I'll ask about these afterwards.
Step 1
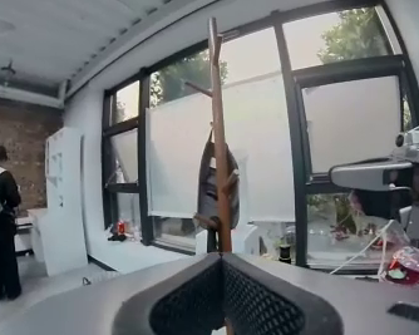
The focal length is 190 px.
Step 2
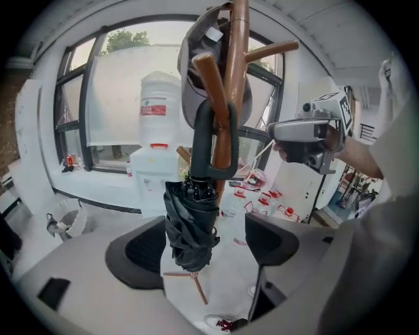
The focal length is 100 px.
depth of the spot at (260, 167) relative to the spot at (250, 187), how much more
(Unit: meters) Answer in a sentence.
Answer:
With the spot at (250, 187) set to zero depth, the spot at (260, 167) sits at 0.23 m.
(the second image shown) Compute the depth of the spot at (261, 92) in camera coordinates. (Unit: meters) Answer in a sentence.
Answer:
Along the camera's viewing axis, the spot at (261, 92) is 1.06 m out.
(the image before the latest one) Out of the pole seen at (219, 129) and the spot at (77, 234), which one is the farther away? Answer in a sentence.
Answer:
Of the pair the pole seen at (219, 129) and the spot at (77, 234), the one farther out is the spot at (77, 234).
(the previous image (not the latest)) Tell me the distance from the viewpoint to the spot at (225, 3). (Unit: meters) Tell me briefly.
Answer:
The spot at (225, 3) sits 1.31 m from the camera.
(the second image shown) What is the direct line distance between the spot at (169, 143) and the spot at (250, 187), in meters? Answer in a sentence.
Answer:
The distance separating the spot at (169, 143) and the spot at (250, 187) is roughly 1.06 m.
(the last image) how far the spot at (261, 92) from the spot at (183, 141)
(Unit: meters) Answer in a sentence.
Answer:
From the spot at (261, 92) to the spot at (183, 141) it is 1.25 m.
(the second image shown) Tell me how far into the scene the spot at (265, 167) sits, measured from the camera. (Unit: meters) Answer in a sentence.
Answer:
The distance from the camera to the spot at (265, 167) is 1.36 m.
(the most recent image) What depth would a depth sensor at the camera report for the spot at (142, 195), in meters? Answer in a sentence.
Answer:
The spot at (142, 195) has a depth from the camera of 0.61 m.
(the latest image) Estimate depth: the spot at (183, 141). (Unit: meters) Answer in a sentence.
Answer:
The spot at (183, 141) has a depth from the camera of 1.12 m.
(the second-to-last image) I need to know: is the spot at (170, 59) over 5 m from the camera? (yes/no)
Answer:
No.
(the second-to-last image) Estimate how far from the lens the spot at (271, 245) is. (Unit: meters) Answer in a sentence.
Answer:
The estimated depth of the spot at (271, 245) from the camera is 1.60 m.
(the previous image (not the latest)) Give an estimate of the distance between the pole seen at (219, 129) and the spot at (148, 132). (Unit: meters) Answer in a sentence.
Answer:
The real-world distance between the pole seen at (219, 129) and the spot at (148, 132) is approximately 1.87 m.
